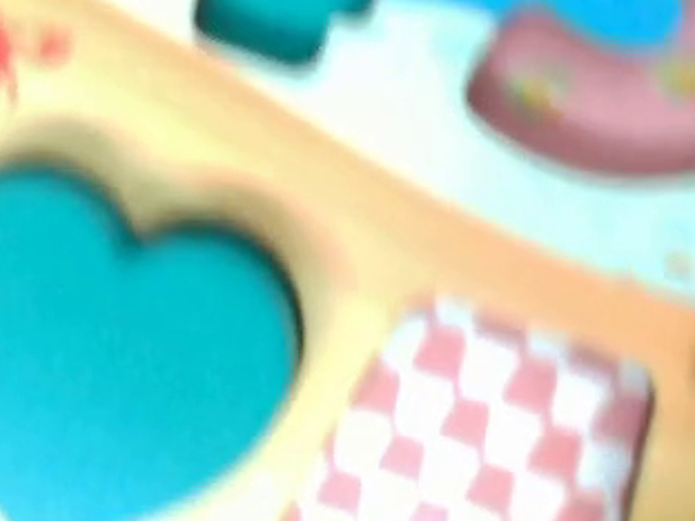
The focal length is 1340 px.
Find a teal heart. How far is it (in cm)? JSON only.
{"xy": [105, 366], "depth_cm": 11.5}
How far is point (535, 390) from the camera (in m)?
0.122
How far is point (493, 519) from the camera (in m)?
0.126
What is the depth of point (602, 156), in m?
0.114
